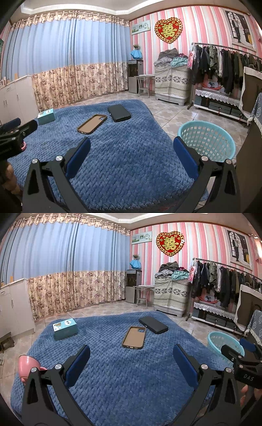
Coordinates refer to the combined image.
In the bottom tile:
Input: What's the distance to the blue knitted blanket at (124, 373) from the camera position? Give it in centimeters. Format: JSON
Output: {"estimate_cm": 23.5}
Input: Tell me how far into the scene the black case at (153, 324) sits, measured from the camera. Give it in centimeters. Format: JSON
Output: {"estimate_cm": 47.9}
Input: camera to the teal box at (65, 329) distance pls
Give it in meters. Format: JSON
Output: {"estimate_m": 0.351}
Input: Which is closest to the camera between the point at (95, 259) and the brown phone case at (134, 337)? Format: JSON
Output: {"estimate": "brown phone case at (134, 337)"}
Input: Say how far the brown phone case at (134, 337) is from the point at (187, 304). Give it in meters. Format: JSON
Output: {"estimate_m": 2.140}
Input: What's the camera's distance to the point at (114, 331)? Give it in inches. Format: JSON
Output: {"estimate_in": 17.1}
